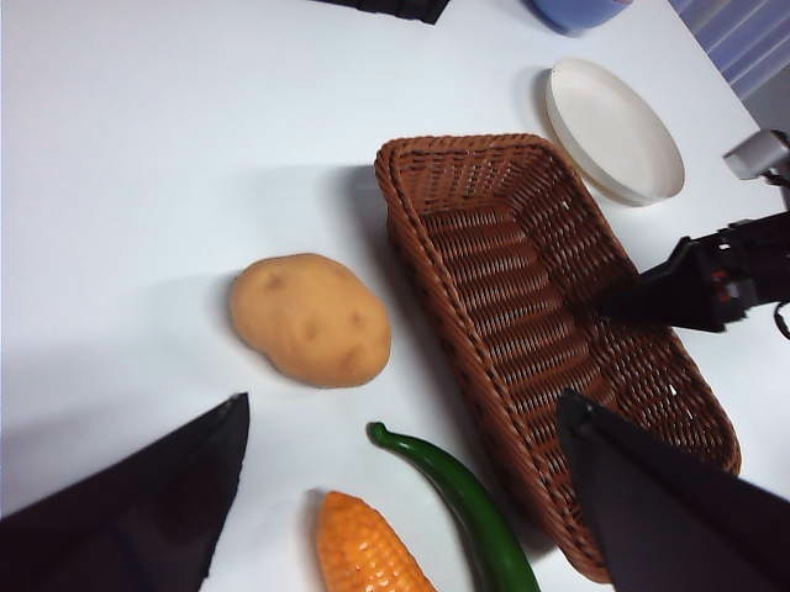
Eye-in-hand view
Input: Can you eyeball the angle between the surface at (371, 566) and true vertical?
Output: 83°
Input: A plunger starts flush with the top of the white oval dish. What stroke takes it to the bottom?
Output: 0.7 inches
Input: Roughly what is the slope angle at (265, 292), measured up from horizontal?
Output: 39°
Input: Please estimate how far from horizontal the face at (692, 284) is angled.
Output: 82°
